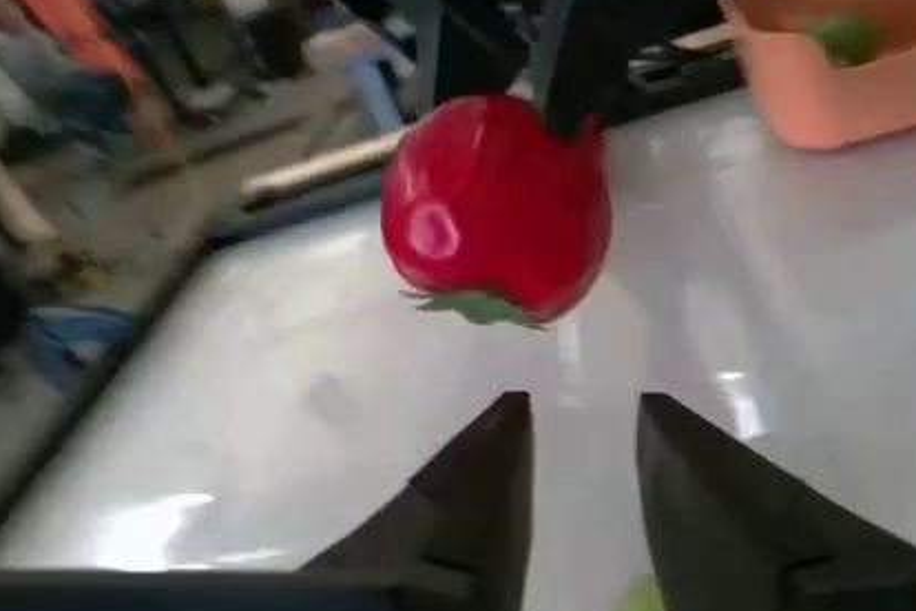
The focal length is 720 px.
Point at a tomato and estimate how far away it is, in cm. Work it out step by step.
Pixel: (494, 202)
Edge pixels: (381, 210), (609, 210)
Size in pixels = 609 - 381 = 228 px
True size ≈ 6.2 cm
Distance from the camera = focal length · true size / size in pixels = 720 · 6.2 / 228 = 19.6 cm
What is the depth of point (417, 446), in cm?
32.7
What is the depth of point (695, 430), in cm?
9.1
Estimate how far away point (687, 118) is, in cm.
52.6
